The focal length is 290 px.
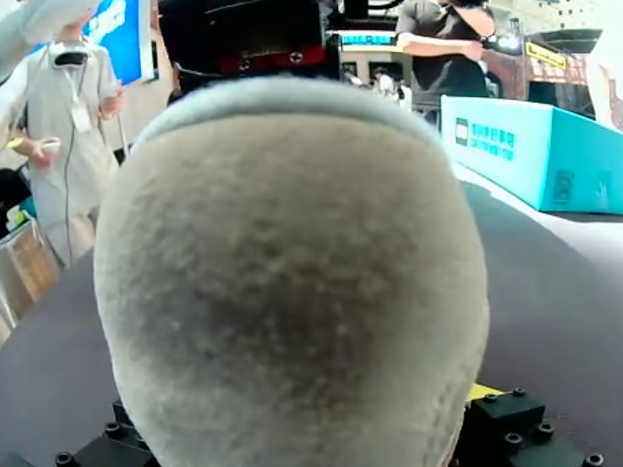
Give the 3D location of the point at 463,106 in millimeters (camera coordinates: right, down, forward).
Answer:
(284, -257, 463)

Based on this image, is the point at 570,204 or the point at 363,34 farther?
the point at 363,34

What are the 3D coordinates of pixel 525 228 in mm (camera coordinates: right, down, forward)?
(231, -14, 253)

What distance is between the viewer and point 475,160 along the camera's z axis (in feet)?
1.485

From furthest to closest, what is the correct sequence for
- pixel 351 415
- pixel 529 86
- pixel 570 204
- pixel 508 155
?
pixel 529 86
pixel 508 155
pixel 570 204
pixel 351 415

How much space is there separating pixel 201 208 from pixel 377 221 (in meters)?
0.027

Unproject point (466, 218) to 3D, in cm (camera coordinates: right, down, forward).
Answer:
(2.8, -0.4, 4.8)

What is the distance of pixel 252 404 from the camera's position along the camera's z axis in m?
0.040

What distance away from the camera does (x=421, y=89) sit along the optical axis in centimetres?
110.1

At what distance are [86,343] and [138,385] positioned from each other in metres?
0.195

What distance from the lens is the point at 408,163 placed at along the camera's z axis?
0.044m

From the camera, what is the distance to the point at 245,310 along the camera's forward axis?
0.135 ft

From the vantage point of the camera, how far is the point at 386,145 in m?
0.044

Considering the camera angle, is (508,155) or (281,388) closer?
(281,388)

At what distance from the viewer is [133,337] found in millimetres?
43

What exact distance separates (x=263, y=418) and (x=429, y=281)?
3.5 centimetres

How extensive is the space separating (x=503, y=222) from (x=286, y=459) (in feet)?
1.047

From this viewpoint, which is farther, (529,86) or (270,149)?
(529,86)

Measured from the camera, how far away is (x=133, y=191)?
4.4 cm

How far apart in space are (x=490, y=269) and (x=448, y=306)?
0.629 ft

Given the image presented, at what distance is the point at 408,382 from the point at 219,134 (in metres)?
0.052

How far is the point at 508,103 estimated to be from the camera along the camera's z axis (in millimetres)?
317

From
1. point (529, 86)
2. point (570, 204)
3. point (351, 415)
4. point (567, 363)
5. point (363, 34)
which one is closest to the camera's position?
point (351, 415)
